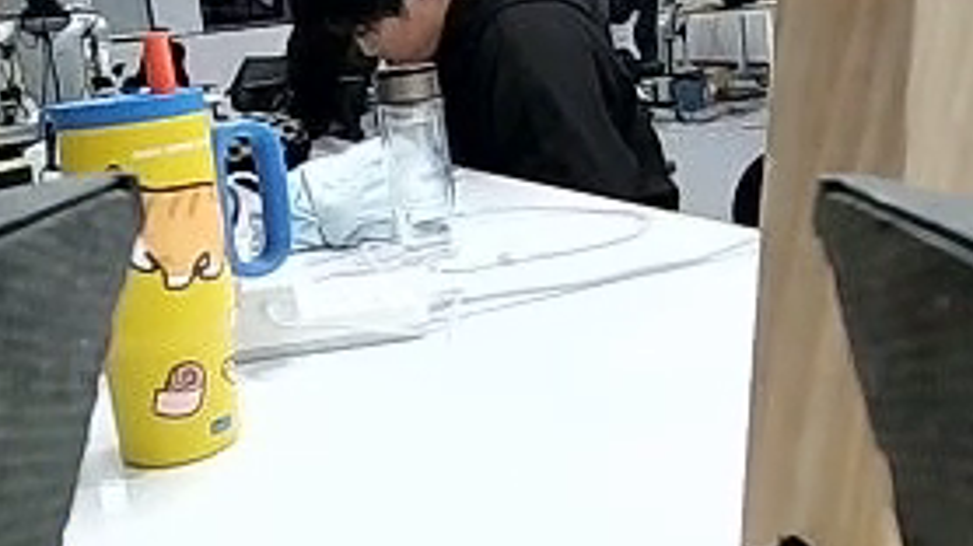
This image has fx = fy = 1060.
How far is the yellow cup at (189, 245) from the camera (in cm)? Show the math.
Physical size ≈ 20.3 cm
Endpoints: (156, 97), (233, 438)
Apparent size = √((233 − 156)² + (438 − 97)²) = 350 px
Distance from the camera = focal length × physical size / apparent size = 1060 × 20.3 / 350 = 61.5 cm
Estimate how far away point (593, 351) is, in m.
0.69
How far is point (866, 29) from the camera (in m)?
0.16
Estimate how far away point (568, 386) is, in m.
0.64
